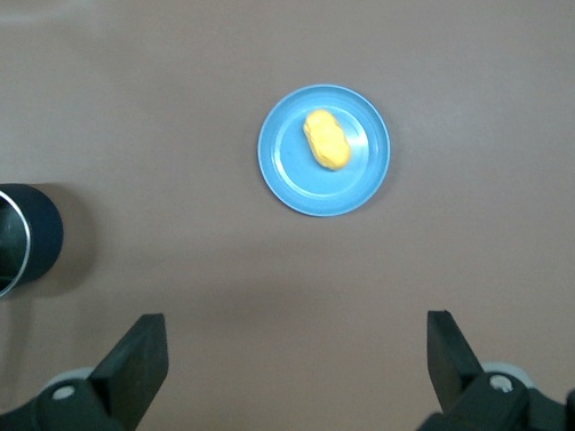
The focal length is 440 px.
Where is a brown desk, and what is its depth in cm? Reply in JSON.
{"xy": [528, 54], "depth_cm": 68.3}
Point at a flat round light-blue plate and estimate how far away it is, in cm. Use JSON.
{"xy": [289, 181], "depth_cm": 67.5}
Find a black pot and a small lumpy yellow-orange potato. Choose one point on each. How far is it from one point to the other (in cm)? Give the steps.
Black pot: at (10, 246), depth ~ 66.2 cm
Small lumpy yellow-orange potato: at (327, 138), depth ~ 63.3 cm
Difference in the image plane ~ 50.5 cm
Depth difference = 66.2 - 63.3 = 2.9 cm
Straight-line distance = sqrt(difference in the image plane**2 + depth difference**2) = sqrt(50.5**2 + 2.9**2) = 50.6 cm
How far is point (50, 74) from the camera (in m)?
0.700
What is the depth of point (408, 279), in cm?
67.4
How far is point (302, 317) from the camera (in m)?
0.676
